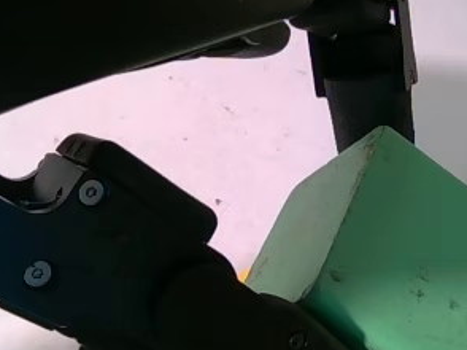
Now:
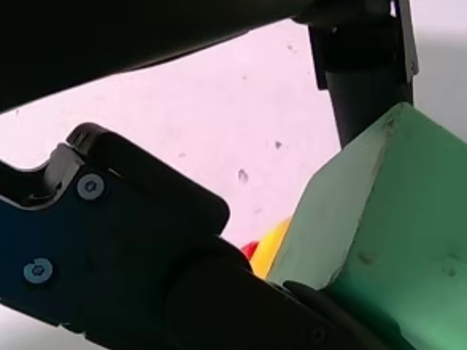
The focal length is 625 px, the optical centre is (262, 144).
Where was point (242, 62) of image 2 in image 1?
[180, 122]
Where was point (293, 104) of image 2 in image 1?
[229, 160]
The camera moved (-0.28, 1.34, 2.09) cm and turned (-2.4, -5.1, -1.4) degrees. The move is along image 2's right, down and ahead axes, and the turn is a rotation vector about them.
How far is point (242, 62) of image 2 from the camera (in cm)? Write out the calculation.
Same point in image 1: (180, 122)
Lens distortion: small
With the camera's turn undone = (180, 122) rotated by (2.4, 5.1, 1.4) degrees = (237, 95)
Parallax in y = 95 - 62 = 33 px
Pixels from centre = 95 - 144 = -49 px
Depth = (focal length * move down - pixels from centre * move ahead) / parallax = (625 * 1.34 - (-49) * 2.09) / 33 = (837.5 - (-102.41)) / 33 = 939.91 / 33 = 28.5 cm
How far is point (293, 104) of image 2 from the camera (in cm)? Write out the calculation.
Same point in image 1: (229, 160)
Lens distortion: small
With the camera's turn undone = (229, 160) rotated by (2.4, 5.1, 1.4) degrees = (285, 134)
Parallax in y = 134 - 104 = 30 px
Pixels from centre = 134 - 144 = -10 px
Depth = (focal length * move down - pixels from centre * move ahead) / parallax = (625 * 1.34 - (-10) * 2.09) / 30 = (837.5 - (-20.9)) / 30 = 858.4 / 30 = 28.6 cm
